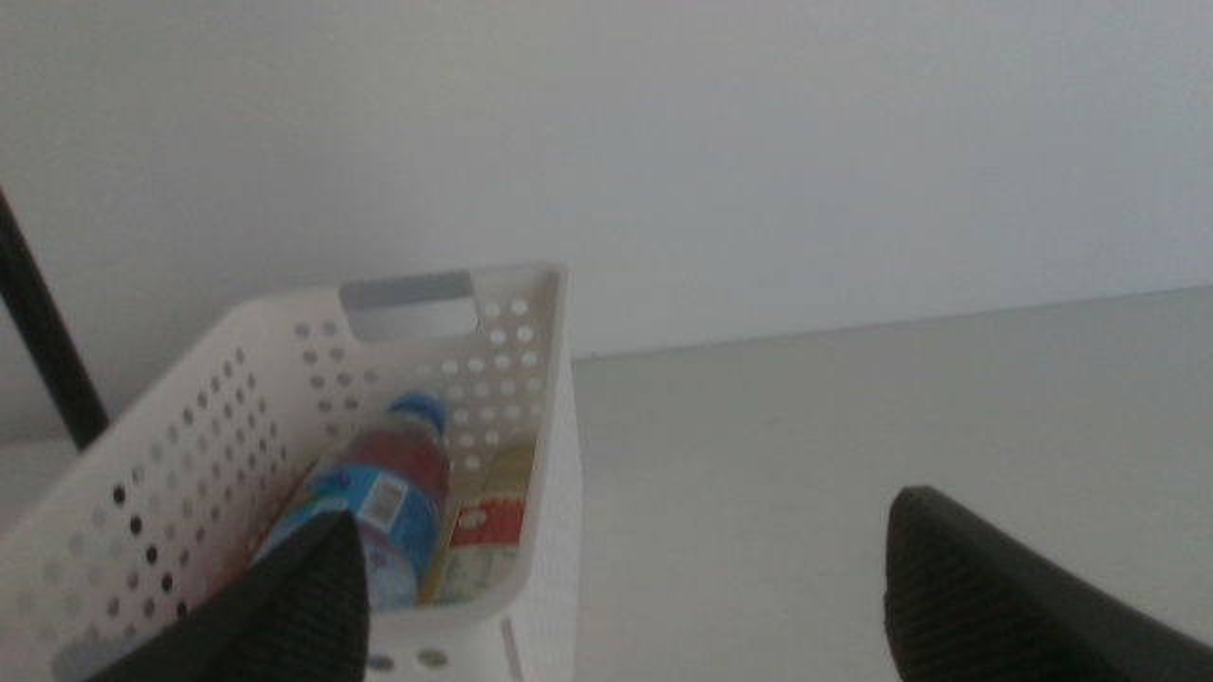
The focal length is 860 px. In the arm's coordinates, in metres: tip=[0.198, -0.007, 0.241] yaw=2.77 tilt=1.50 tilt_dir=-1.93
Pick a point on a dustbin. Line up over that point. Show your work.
Dustbin: pixel (550, 379)
Where the gripper would land: below the picture
Gap right in the picture ≈ -0.038 m
Gap up in the picture ≈ 0.233 m
Picture right, in the arm's axes = (cos(yaw), sin(yaw)) = (cos(2.77), sin(2.77)) = (-0.932, 0.363)
Picture up, in the arm's axes = (-sin(yaw), cos(yaw)) = (-0.363, -0.932)
Move = gap right × picture right + gap up × picture up = -0.038 × (-0.932, 0.363) + 0.233 × (-0.363, -0.932) = (-0.049, -0.231) m
Target = tip + move = (0.198, -0.007) + (-0.049, -0.231) = (0.149, -0.238) m
Length of the move = √((-0.049)² + (-0.231)²) = 0.236 m
Lined up before the move (within 0.02 m)? 0.236 ≥ 0.02, so no
